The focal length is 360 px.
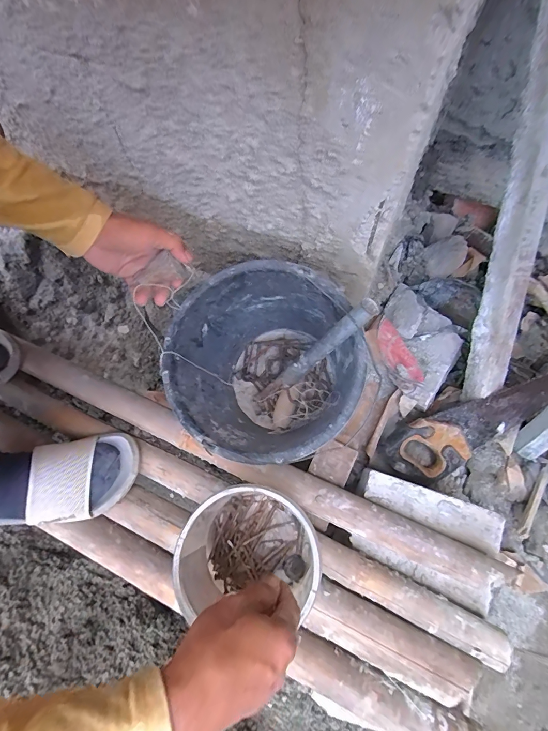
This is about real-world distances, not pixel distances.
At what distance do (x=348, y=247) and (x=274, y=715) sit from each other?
2.451 ft

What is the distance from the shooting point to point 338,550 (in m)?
0.481

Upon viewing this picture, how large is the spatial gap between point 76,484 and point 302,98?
0.531m

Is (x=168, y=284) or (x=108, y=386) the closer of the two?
(x=168, y=284)

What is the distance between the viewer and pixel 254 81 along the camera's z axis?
0.362m

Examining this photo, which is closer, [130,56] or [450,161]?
[130,56]

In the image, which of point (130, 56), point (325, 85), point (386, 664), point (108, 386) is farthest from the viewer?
point (108, 386)

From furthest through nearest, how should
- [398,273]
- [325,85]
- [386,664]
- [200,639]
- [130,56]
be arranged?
[398,273] → [386,664] → [130,56] → [325,85] → [200,639]

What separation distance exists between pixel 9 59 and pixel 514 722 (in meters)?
1.204

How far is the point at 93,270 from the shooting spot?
796mm

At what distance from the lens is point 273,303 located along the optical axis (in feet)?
1.983

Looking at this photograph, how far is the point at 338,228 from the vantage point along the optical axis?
476mm

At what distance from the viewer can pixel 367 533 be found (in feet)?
1.549

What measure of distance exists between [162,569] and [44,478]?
19.5cm

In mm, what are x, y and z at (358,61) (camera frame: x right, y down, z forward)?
(71, -256, 305)

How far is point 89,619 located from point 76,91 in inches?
30.40

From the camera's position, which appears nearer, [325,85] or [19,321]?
[325,85]

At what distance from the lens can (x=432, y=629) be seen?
1.455 ft

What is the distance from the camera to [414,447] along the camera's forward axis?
67.5cm

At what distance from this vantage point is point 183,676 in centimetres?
21.9

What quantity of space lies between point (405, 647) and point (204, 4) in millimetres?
698

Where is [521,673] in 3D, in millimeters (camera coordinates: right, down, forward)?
(404, 504, 593)

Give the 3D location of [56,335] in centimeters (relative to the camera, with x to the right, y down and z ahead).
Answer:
(-48.1, -6.7, 80.2)
